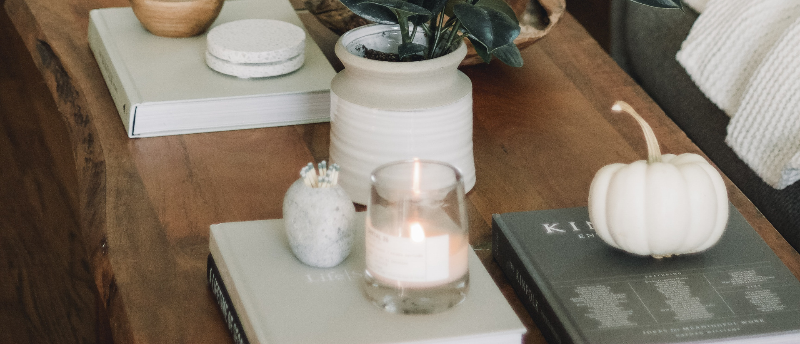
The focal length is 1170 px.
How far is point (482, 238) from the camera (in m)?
1.101
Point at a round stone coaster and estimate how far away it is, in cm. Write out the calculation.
Location: (256, 41)
Opposite edges: (207, 41), (305, 40)
Apparent span = sqrt((305 - 207)^2 + (41 - 40)^2) = 98 px
Physical span: about 10.9 cm
Distance from the camera = focal length * physical span / apparent span = 1170 * 10.9 / 98 = 130.1 cm
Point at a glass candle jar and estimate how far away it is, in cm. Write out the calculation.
Location: (416, 238)
Opposite edges: (416, 159), (416, 313)
Apparent span = 313 - 159 = 154 px
Physical span: about 11.7 cm
Distance from the camera = focal length * physical span / apparent span = 1170 * 11.7 / 154 = 88.9 cm
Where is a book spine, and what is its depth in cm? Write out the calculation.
Location: (110, 71)
Opposite edges: (90, 13), (131, 135)
Apparent span = sqrt((131 - 90)^2 + (135 - 13)^2) = 129 px
Physical span: about 14.5 cm
Distance from the camera = focal length * physical span / apparent span = 1170 * 14.5 / 129 = 131.5 cm
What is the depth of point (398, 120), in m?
1.070
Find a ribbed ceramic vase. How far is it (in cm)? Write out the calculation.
Location: (398, 110)
Opposite edges: (332, 81), (471, 144)
Apparent span = sqrt((471 - 332)^2 + (144 - 81)^2) = 153 px
Physical span: about 14.1 cm
Distance from the camera = focal length * physical span / apparent span = 1170 * 14.1 / 153 = 107.8 cm
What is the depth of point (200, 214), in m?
1.116
